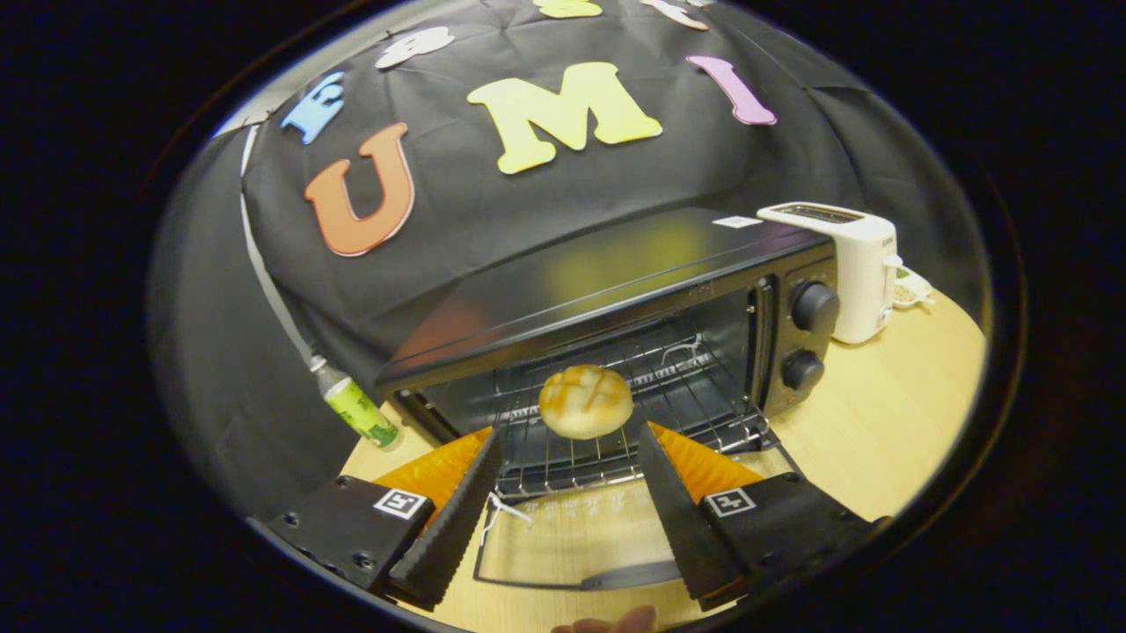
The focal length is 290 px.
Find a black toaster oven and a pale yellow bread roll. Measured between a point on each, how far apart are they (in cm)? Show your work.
Black toaster oven: at (682, 297), depth ~ 13.3 cm
Pale yellow bread roll: at (584, 394), depth ~ 20.1 cm
Gap across the image ~ 8.4 cm
Depth gap = 20.1 - 13.3 = 6.8 cm
Distance = sqrt(gap across the image**2 + depth gap**2) = sqrt(8.4**2 + 6.8**2) = 10.8 cm
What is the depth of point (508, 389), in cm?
32.9
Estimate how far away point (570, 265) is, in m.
0.241
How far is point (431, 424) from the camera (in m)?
0.175
